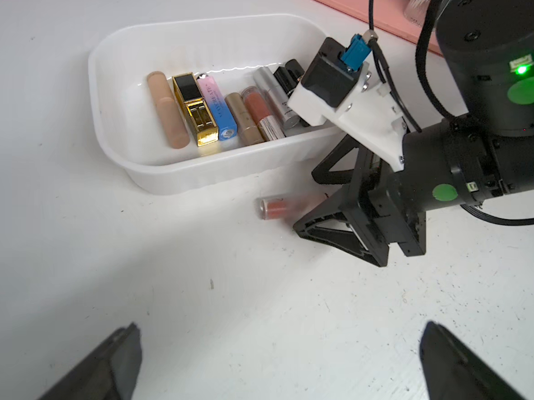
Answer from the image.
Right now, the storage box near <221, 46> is 312mm from the gripper tips.
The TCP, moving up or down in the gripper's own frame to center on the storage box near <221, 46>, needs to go 45mm up.
